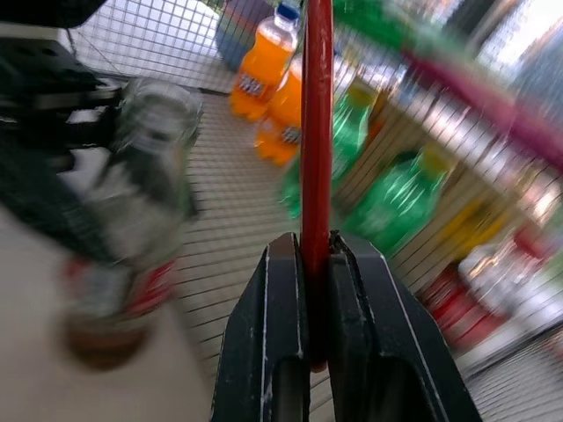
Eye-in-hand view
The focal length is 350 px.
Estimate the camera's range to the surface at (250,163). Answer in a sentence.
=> From the lens, the surface at (250,163) is about 42.2 cm away.
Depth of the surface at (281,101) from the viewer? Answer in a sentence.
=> As far as I can tell, the surface at (281,101) is 40.3 cm from the camera.
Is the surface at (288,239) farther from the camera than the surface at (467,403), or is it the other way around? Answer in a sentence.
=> Of the surface at (288,239) and the surface at (467,403), the one farther from the camera is the surface at (288,239).
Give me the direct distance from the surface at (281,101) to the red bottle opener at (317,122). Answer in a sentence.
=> The distance from the surface at (281,101) to the red bottle opener at (317,122) is 34.4 cm.
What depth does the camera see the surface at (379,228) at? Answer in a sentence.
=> Along the camera's viewing axis, the surface at (379,228) is 31.2 cm out.
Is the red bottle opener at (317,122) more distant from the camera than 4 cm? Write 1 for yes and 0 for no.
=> 1
